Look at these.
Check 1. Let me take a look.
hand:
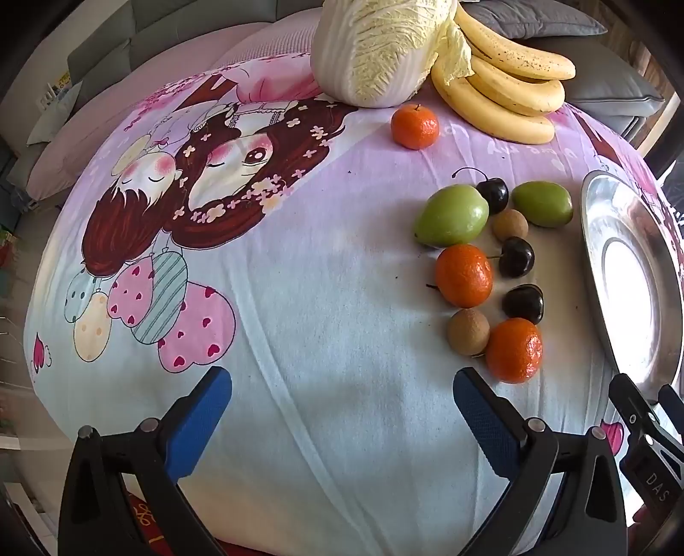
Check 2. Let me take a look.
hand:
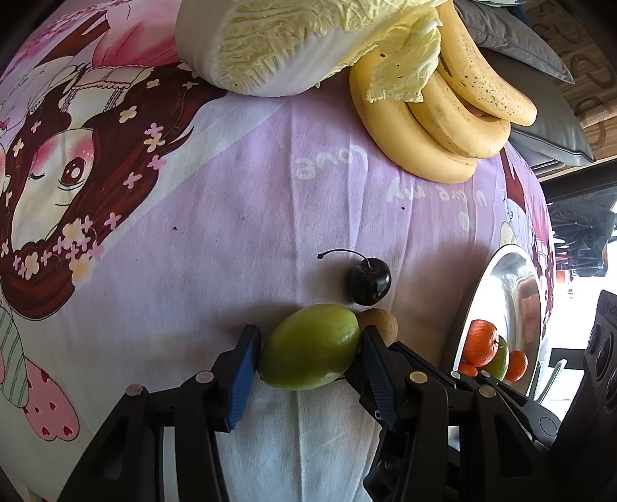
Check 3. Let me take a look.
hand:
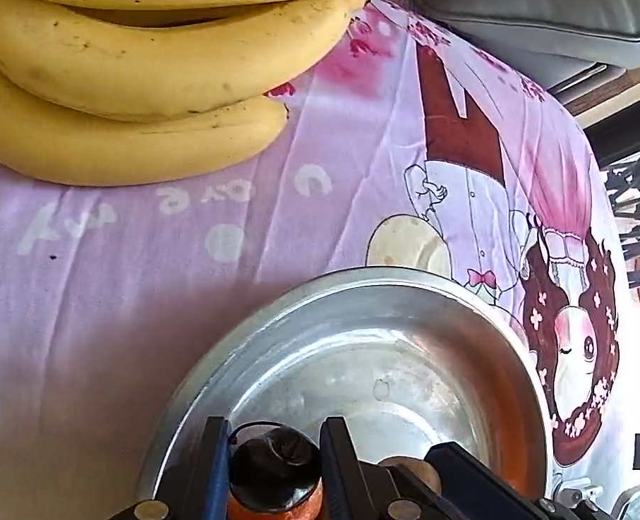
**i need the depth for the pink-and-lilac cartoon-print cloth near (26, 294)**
Looks like 0.147 m.

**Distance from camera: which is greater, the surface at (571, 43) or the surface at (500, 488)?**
The farther one is the surface at (571, 43).

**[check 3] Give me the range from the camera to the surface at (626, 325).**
I'd estimate 0.358 m.

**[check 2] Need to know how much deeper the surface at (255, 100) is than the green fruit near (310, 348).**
Looks like 0.037 m.

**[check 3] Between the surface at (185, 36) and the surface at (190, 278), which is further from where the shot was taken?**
The surface at (190, 278) sits farther back.

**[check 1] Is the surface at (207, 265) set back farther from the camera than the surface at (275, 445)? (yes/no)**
Yes.

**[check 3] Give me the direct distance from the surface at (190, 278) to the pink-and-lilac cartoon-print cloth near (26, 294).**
The distance is about 0.072 m.

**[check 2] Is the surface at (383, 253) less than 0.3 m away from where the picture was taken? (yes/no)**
Yes.

